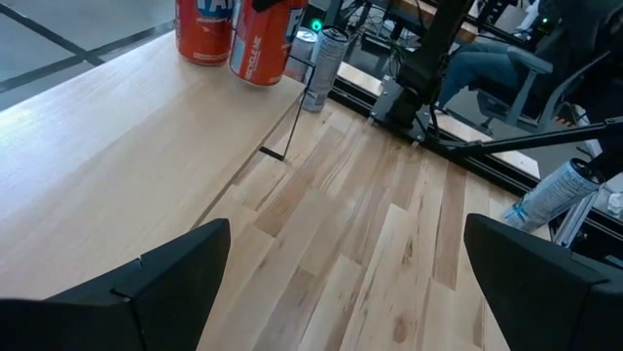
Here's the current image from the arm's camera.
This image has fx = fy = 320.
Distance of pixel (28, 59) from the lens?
65 in from the camera.

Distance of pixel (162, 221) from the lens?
10 in from the camera.

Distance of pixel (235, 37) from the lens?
14 in from the camera.

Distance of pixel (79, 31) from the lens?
75 in from the camera.

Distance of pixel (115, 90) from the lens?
13 in from the camera.

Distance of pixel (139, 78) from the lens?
14 in from the camera.

